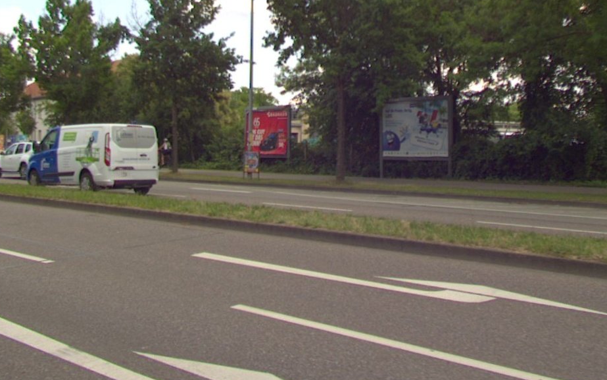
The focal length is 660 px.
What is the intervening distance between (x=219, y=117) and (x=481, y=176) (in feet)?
73.3

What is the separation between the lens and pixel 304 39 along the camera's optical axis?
2662 cm

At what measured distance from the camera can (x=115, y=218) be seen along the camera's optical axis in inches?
459

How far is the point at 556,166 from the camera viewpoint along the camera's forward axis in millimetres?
24919

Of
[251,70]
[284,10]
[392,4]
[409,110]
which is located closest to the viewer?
[392,4]

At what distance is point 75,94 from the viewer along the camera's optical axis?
36519 millimetres

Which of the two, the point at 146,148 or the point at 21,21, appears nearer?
the point at 146,148

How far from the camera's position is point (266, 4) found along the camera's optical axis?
904 inches

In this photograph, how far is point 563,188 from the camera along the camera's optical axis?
22.3 metres

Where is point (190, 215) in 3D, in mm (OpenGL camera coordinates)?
(-1875, -389, -10934)

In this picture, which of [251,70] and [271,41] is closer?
[271,41]

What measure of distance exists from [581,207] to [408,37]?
29.0 ft

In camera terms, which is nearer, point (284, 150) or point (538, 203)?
point (538, 203)

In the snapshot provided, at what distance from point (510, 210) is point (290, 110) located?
20293mm

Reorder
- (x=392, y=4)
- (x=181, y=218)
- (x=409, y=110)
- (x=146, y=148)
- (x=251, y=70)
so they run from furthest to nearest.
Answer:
(x=409, y=110)
(x=251, y=70)
(x=392, y=4)
(x=146, y=148)
(x=181, y=218)

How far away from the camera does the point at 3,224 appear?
11024 millimetres

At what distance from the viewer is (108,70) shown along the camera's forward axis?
118 feet

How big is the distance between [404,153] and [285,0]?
10752mm

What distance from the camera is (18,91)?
44.3 meters

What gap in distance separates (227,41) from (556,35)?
1542 centimetres

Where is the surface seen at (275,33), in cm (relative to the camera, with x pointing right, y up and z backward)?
(-104, 555, -2367)

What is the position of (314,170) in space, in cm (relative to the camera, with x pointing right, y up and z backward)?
(57, 105, -3476)

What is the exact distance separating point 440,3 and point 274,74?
12.0 metres
